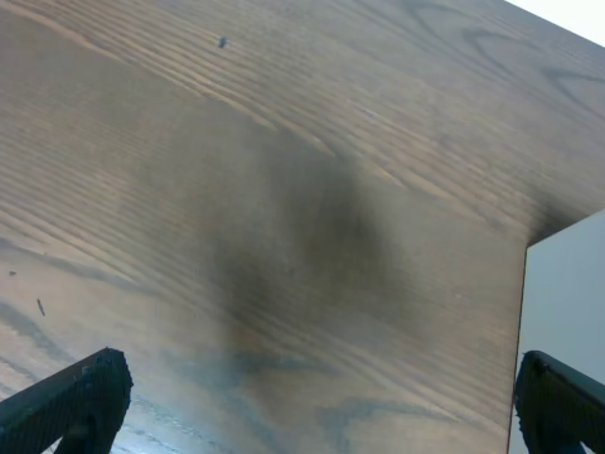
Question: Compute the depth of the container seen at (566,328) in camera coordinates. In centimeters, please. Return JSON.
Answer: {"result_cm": 29}

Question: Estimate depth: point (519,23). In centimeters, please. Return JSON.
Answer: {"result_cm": 51}

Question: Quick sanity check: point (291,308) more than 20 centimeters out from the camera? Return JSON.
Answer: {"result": true}

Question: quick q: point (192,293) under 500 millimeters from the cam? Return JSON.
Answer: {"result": true}

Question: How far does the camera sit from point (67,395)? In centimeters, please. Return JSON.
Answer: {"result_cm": 8}

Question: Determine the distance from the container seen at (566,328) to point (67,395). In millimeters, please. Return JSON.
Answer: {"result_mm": 317}

